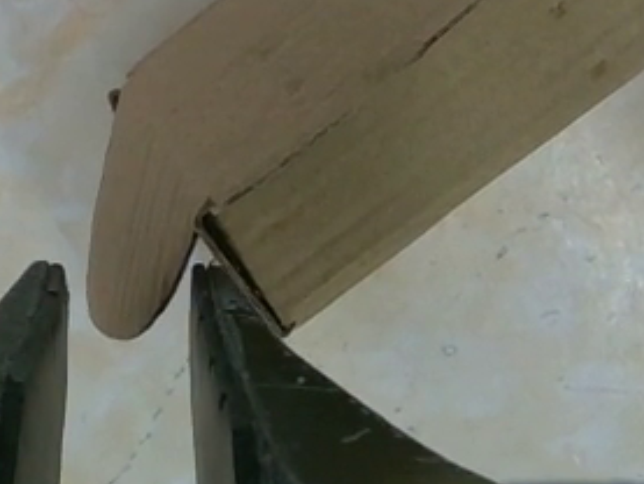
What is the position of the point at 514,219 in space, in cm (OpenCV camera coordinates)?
(4.8, -0.6, 27.3)

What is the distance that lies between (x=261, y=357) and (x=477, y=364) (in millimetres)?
174

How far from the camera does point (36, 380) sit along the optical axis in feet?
0.33

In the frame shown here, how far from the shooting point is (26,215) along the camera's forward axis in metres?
0.26

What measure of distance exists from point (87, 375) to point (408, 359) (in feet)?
0.28

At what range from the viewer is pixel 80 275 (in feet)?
0.86

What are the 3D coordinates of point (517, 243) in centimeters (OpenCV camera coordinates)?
(4.9, 0.0, 27.4)

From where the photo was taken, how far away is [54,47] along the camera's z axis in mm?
256

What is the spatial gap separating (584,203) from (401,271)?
50mm

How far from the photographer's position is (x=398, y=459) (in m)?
0.09

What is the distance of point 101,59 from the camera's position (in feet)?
0.85

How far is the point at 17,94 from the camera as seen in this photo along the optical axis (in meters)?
0.26

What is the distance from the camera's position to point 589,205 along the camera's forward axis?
276 mm

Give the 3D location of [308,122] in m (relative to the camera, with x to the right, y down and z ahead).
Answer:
(-0.002, -0.018, 0.148)

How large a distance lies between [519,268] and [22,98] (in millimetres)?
137

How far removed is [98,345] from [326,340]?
60 mm

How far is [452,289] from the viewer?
0.27 m
